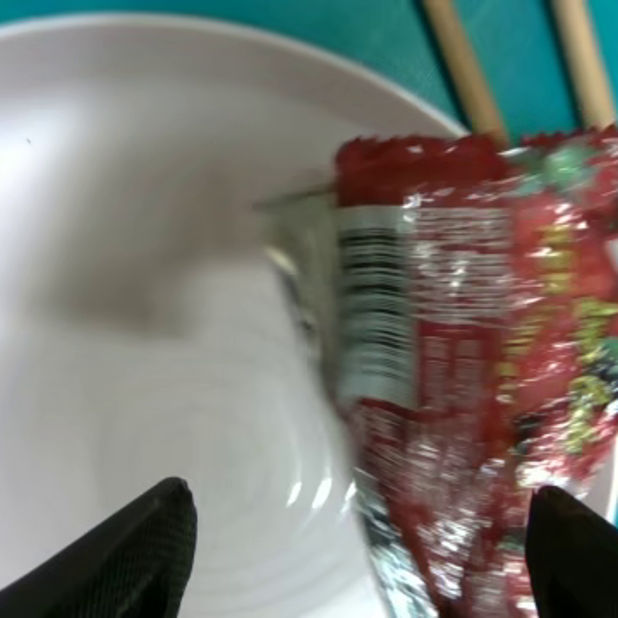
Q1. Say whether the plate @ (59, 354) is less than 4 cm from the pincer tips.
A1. no

